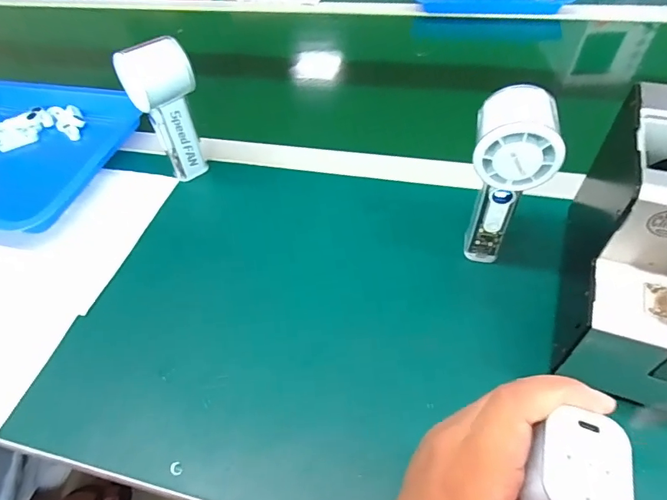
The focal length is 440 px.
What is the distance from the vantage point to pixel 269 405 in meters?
0.374

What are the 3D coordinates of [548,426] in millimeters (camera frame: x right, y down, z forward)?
(83, 69, 175)

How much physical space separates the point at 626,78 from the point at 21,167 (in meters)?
1.066

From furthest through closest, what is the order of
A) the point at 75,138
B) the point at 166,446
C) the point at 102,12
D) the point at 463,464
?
the point at 102,12 > the point at 75,138 > the point at 166,446 > the point at 463,464

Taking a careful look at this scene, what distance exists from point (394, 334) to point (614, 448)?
0.800ft

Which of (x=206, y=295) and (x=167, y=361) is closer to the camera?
(x=167, y=361)

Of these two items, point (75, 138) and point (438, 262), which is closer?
point (438, 262)

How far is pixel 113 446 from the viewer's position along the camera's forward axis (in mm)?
333

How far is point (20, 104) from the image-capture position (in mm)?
654

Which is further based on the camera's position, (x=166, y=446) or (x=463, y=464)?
(x=166, y=446)

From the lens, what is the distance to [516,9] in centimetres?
80.3

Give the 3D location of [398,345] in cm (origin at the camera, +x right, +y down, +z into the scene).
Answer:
(5.9, 8.8, 40.5)

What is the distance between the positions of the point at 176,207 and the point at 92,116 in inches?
10.72

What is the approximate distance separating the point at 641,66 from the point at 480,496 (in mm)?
977

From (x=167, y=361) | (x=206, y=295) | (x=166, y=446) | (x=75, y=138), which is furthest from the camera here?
(x=75, y=138)

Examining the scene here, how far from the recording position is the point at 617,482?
16.5cm

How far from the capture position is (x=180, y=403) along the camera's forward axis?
36.2cm

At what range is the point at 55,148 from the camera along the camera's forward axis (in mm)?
606

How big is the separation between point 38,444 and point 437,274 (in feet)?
1.197

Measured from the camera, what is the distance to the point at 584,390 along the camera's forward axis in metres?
0.179

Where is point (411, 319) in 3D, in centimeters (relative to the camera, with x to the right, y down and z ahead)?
(7.2, 6.5, 41.5)

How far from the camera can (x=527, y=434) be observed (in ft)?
0.574

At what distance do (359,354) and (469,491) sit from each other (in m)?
0.229
